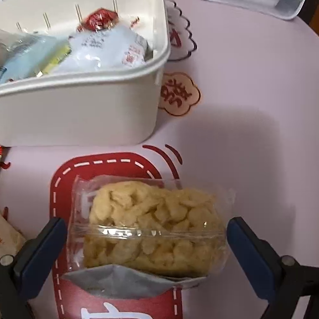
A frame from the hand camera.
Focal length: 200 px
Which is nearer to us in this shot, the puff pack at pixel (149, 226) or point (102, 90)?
Point (102, 90)
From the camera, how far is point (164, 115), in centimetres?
Around 17.3cm
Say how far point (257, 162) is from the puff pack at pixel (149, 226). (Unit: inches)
Around 4.4in
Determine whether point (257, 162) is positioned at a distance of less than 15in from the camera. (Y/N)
Y
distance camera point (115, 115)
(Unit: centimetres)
Around 11.0cm
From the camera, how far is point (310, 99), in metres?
Around 0.197m
